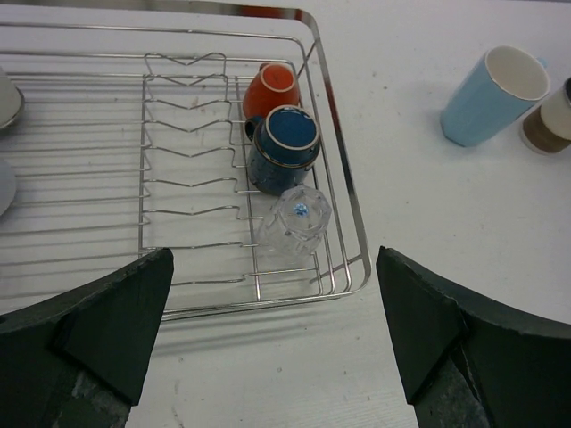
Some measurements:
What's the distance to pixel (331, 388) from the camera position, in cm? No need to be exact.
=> That's 33 centimeters.
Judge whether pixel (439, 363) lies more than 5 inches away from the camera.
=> No
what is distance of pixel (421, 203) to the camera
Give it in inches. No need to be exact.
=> About 17 inches.
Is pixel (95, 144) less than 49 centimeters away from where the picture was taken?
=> Yes
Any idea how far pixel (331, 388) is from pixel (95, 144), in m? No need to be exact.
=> It's about 0.36 meters.
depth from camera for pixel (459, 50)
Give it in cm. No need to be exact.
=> That's 56 centimeters.
